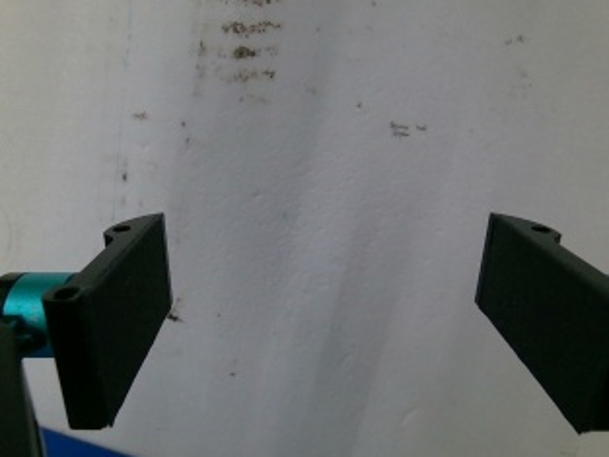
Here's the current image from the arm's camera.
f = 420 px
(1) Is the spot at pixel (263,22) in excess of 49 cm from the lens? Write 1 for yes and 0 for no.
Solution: 0
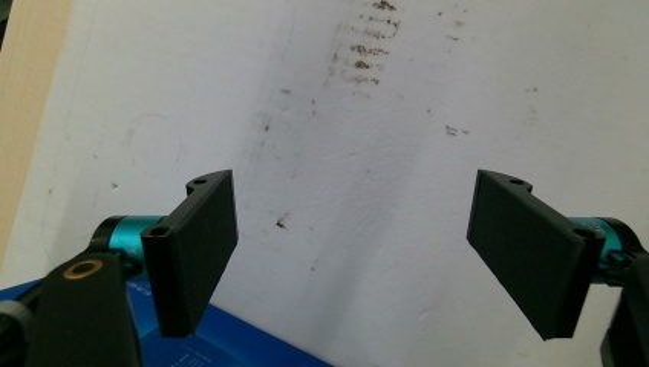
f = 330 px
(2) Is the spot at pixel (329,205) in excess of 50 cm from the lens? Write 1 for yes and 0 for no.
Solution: 0
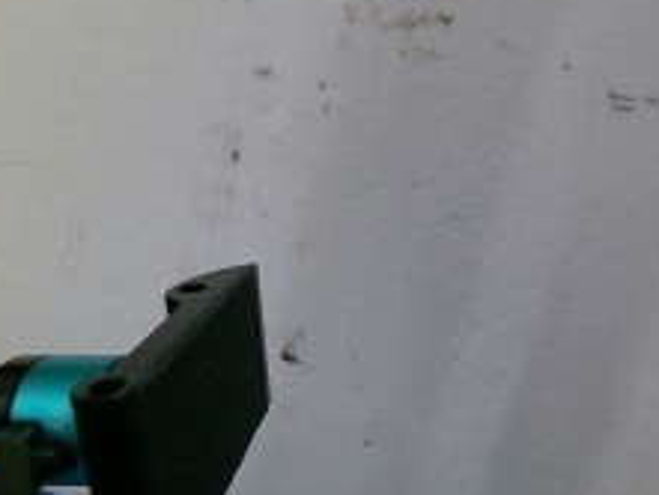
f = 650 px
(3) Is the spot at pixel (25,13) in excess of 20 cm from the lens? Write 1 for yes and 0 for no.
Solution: 1
